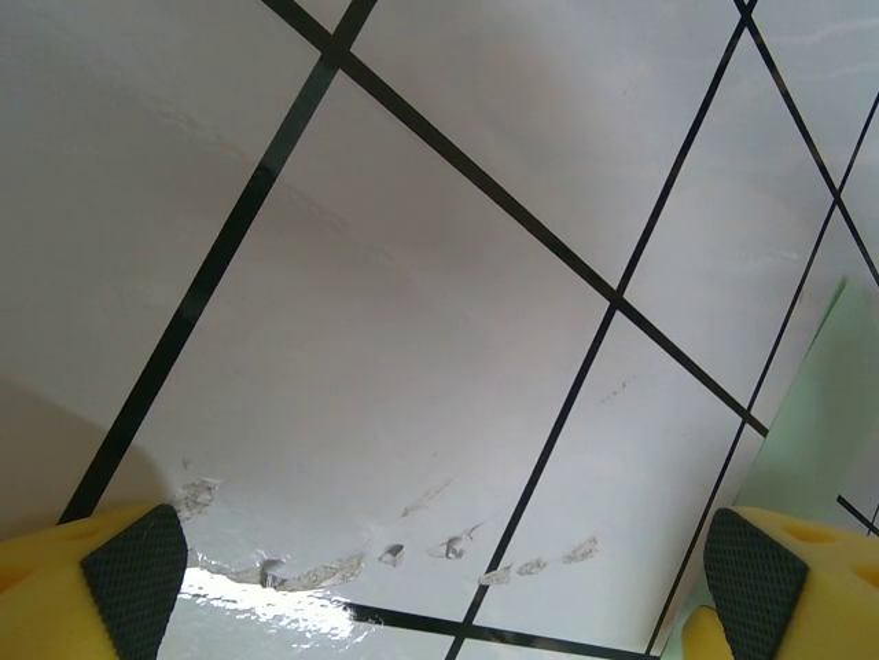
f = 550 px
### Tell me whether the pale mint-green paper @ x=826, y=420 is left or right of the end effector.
Right.

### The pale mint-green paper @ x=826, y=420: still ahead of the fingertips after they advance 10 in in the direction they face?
No.

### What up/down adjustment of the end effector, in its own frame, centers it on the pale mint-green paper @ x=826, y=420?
Down 3.1 in.

